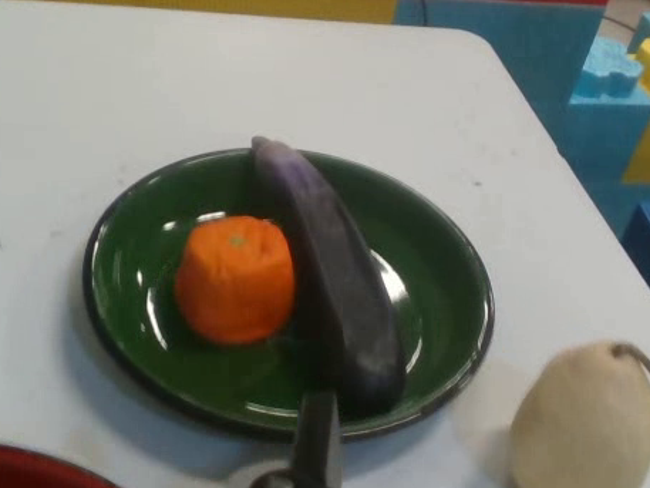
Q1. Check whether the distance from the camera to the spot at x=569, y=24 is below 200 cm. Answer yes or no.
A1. Yes.

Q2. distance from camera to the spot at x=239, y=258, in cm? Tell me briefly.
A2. Relative to the camera, the spot at x=239, y=258 sits at a depth of 44.7 cm.

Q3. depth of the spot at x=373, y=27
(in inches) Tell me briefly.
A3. The z-distance from the camera to the spot at x=373, y=27 is 30.2 in.

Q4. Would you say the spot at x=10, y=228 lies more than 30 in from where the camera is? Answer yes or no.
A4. No.

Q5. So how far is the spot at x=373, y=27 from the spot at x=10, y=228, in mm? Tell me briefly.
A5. The distance of the spot at x=373, y=27 from the spot at x=10, y=228 is about 389 mm.

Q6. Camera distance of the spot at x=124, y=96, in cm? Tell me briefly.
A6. Along the camera's viewing axis, the spot at x=124, y=96 is 62.5 cm out.

